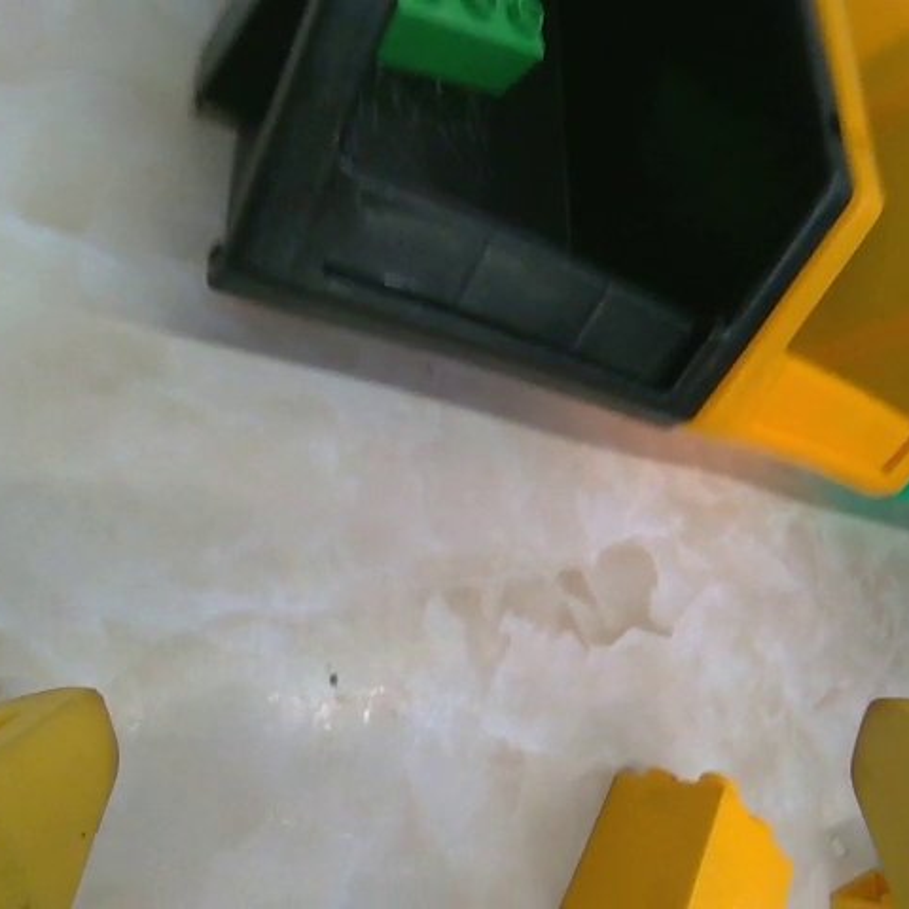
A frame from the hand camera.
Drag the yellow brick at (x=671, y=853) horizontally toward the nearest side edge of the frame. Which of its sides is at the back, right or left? Left
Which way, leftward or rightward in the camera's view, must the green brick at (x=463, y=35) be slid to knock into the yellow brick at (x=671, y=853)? Rightward
